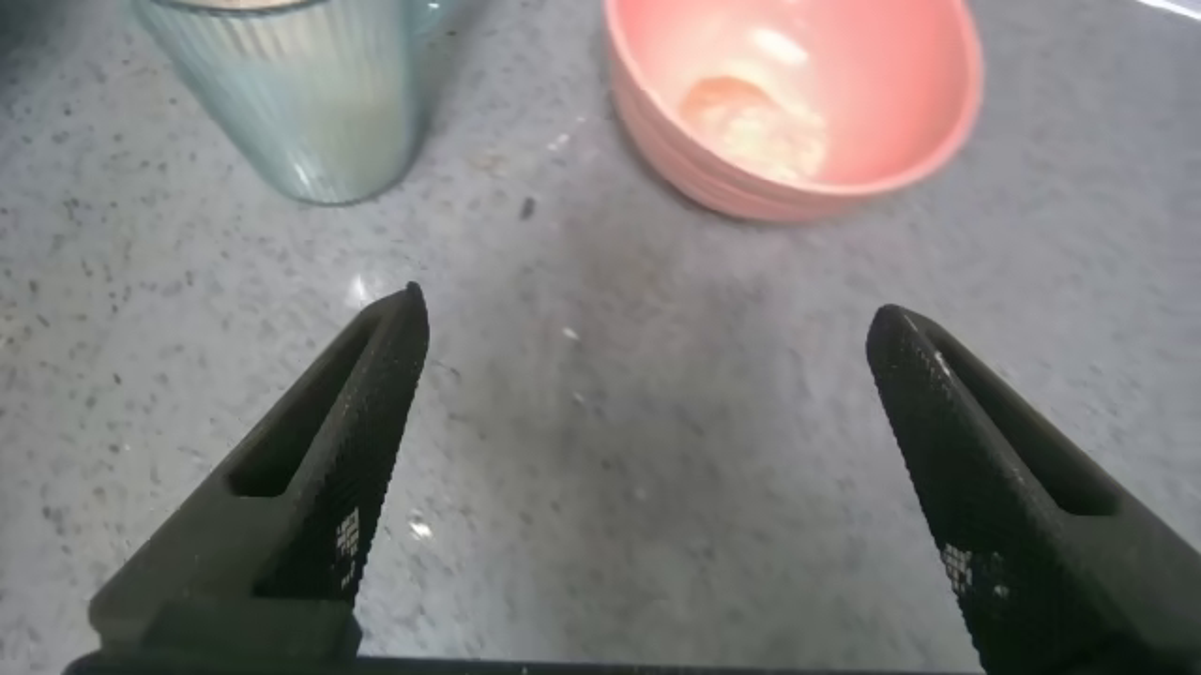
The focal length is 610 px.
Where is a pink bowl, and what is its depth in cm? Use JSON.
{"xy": [798, 102], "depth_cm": 29.3}
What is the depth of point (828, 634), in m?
0.233
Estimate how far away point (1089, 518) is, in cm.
7.5
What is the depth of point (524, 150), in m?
0.273
